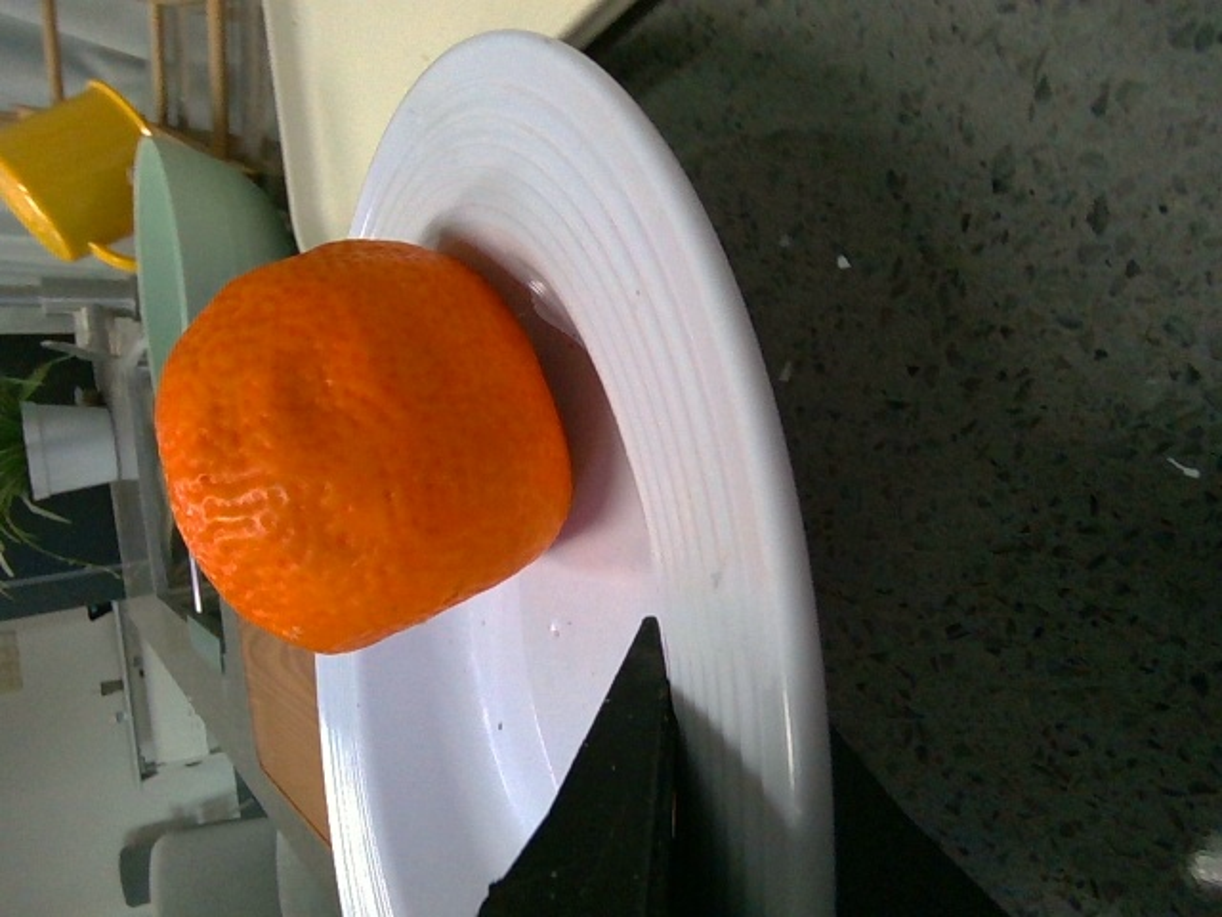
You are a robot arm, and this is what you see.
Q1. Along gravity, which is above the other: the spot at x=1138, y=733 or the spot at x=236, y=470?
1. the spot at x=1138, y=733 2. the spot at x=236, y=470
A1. 2. the spot at x=236, y=470

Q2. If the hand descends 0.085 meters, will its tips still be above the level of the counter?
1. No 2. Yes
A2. 1. No

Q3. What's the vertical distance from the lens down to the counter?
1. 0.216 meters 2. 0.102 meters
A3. 2. 0.102 meters

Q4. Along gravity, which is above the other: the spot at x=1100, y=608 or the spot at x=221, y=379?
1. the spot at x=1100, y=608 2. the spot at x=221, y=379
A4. 2. the spot at x=221, y=379

